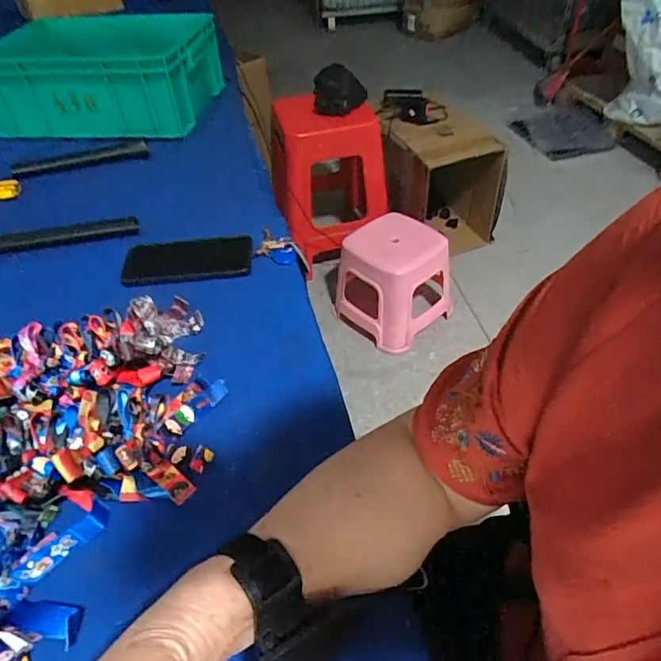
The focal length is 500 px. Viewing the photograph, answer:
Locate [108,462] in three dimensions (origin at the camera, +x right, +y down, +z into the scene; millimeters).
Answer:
(-183, 109, 410)

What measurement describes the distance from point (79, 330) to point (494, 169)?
1.545 meters

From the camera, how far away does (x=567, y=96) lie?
8.048 ft

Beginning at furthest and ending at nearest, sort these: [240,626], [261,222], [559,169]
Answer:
[559,169], [261,222], [240,626]

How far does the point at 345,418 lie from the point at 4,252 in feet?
1.771

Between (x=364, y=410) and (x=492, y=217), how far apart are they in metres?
0.955

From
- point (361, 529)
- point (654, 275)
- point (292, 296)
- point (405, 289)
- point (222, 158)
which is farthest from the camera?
point (405, 289)

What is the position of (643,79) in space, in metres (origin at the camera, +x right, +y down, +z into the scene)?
(1.277, -1.022, 2.024)

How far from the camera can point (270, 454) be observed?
487 millimetres

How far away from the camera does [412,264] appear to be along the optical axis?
53.68 inches

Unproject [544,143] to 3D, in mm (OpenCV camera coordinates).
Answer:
(961, -840, 2228)

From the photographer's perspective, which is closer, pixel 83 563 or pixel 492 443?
pixel 492 443

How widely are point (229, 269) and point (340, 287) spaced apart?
88.8 centimetres

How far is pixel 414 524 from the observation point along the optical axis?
14.41 inches

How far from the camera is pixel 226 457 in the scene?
1.553 feet

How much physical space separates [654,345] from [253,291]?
0.465m

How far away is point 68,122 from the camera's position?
943mm

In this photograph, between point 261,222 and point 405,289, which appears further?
point 405,289

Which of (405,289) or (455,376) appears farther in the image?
(405,289)

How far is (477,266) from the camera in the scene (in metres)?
1.836

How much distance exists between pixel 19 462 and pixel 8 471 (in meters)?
0.011

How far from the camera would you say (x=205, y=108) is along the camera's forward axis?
3.339 ft

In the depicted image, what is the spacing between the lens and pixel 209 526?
444 mm
